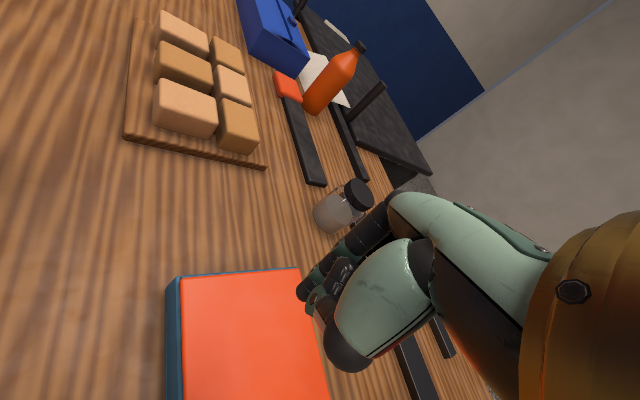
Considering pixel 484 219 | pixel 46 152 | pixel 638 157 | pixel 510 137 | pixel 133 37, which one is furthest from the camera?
pixel 510 137

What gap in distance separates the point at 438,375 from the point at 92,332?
58.6cm

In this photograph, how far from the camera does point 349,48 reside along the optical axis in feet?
4.57

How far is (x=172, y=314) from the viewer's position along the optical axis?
25.0cm

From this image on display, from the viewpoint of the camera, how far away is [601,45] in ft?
9.88

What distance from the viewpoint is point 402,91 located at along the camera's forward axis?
3.31 m

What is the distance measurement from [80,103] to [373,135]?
78.5 cm

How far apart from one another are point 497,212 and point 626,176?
1.24m

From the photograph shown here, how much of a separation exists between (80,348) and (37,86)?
1.016ft

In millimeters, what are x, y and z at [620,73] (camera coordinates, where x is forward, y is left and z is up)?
(2874, -3421, 1440)

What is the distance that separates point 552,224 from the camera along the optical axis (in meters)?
3.13

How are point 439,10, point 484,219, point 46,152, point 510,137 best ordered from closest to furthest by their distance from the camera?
point 484,219, point 46,152, point 439,10, point 510,137

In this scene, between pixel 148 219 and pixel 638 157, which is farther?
pixel 638 157

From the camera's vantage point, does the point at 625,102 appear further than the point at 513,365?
Yes

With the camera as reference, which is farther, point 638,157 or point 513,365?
point 638,157

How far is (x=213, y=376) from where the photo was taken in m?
0.23

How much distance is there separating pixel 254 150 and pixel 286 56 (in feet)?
1.31

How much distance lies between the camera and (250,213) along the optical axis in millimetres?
416

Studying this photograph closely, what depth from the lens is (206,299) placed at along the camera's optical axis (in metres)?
0.26

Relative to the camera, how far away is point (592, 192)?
9.586 ft

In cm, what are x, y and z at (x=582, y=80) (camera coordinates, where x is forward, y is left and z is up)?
(309.4, -321.7, 146.5)

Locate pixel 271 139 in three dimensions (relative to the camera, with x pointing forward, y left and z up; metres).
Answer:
(0.556, 0.107, 0.133)

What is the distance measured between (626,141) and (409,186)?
7.546 ft
